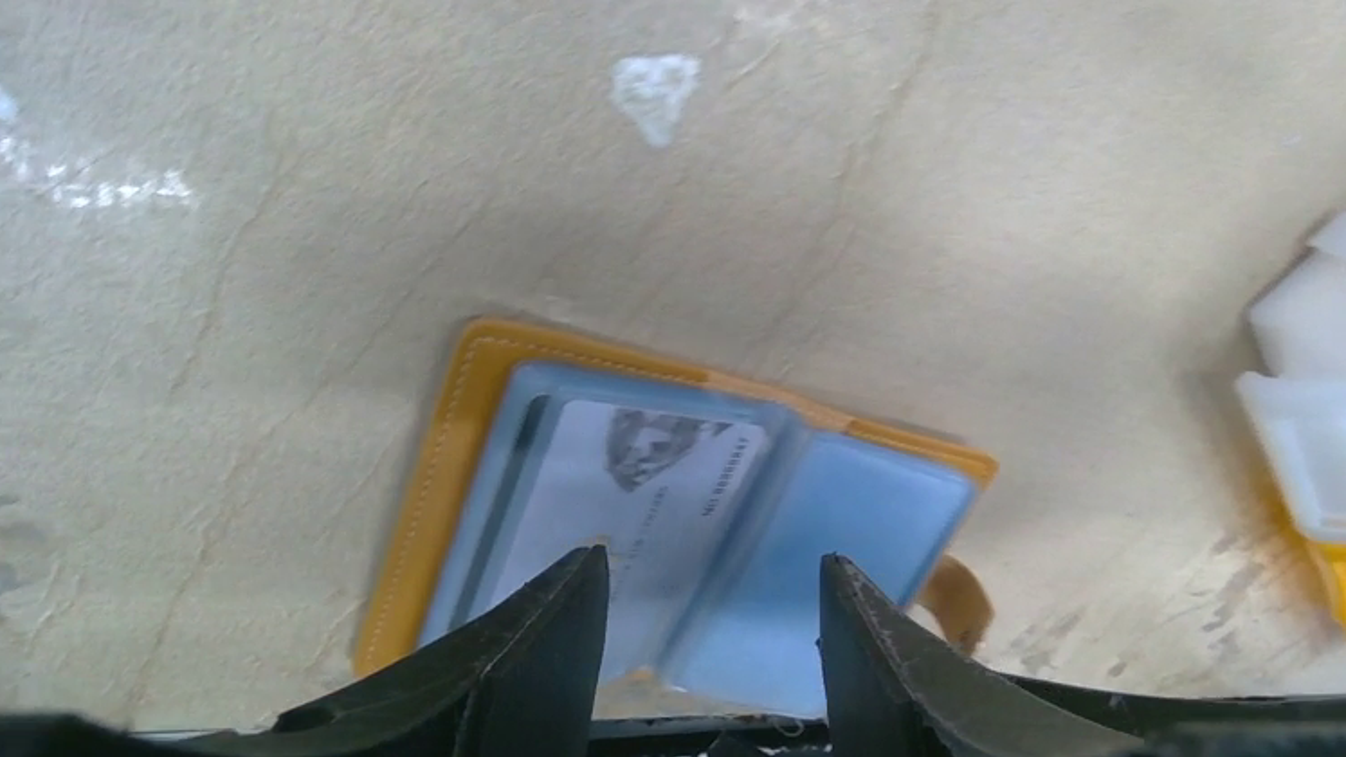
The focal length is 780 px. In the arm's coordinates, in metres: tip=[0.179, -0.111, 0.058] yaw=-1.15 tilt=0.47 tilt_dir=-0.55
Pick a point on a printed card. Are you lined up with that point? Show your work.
Printed card: at (649, 496)
Spot straight below the gripper: (648, 452)
Gap right in the picture ~ 0.000 m
Gap up in the picture ~ -0.013 m
Picture right, in the arm's axes = (cos(yaw), sin(yaw)) = (cos(-1.15), sin(-1.15)) = (0.408, -0.913)
Picture up, in the arm's axes = (-sin(yaw), cos(yaw)) = (0.913, 0.408)
Move = gap right * picture right + gap up * picture up = 0.000 * (0.408, -0.913) + (-0.013) * (0.913, 0.408) = (-0.012, -0.005) m
New position = tip + move = (0.179, -0.111) + (-0.012, -0.005) = (0.167, -0.116) m
Length of the move = sqrt((-0.012)**2 + (-0.005)**2) = 0.013 m
Lined up (within 0.02 m)? 0.013 < 0.02, so yes
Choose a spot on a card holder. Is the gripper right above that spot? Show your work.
Card holder: at (698, 523)
Spot straight below the gripper: (648, 452)
Gap right in the picture ~ 0.012 m
Gap up in the picture ~ -0.025 m
Picture right, in the arm's axes = (cos(yaw), sin(yaw)) = (cos(-1.15), sin(-1.15)) = (0.408, -0.913)
Picture up, in the arm's axes = (-sin(yaw), cos(yaw)) = (0.913, 0.408)
Move = gap right * picture right + gap up * picture up = 0.012 * (0.408, -0.913) + (-0.025) * (0.913, 0.408) = (-0.018, -0.021) m
New position = tip + move = (0.179, -0.111) + (-0.018, -0.021) = (0.161, -0.132) m
Length of the move = sqrt((-0.018)**2 + (-0.021)**2) = 0.028 m
Lined up (within 0.02 m)? 0.028 >= 0.02, so no
